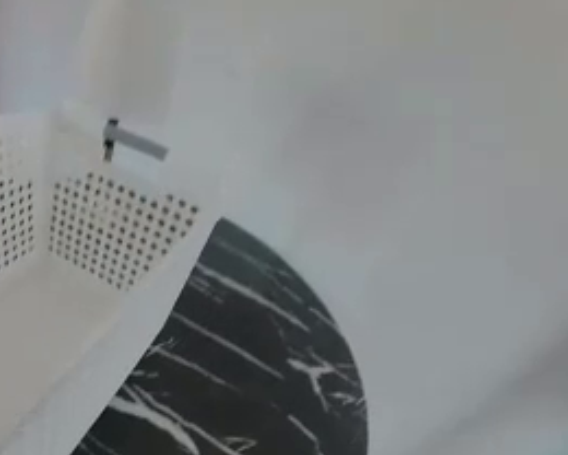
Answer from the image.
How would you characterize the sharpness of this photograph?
The photograph is somewhat soft and blurry, with little fine detail.
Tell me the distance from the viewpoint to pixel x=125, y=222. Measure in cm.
36.1 centimeters or so.
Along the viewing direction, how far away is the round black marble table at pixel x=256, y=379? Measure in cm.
It's roughly 41.1 centimeters from the lens.
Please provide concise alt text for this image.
A white perforated basket beside a curved black surface with white marble-like veins, against a pale grey background.
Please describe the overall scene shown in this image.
A white container with perforated sides appears at the left, with a small grey and dark object near its rim. Beside it is a dark surface with a curved edge and white, marble-like veining. The remainder of the view is a plain, pale grey area.
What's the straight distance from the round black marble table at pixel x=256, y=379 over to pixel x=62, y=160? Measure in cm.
About 37.6 centimeters.
